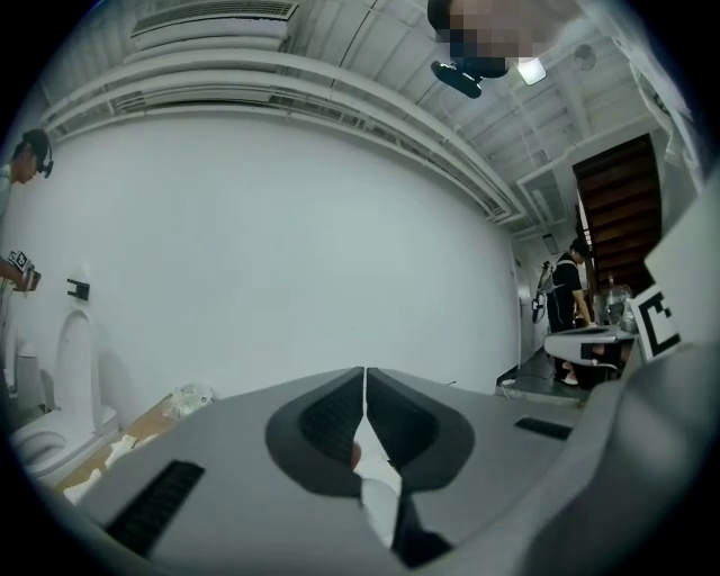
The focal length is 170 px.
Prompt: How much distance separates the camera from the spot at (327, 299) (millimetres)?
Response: 894 mm.

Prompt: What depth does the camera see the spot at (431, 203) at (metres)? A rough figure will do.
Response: 1.43 m.

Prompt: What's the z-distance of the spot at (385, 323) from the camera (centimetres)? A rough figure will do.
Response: 102 cm.

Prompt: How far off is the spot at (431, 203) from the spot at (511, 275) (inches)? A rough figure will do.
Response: 74 in.

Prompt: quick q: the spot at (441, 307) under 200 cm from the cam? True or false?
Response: True.

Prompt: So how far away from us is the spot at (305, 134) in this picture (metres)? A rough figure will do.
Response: 0.98 m.

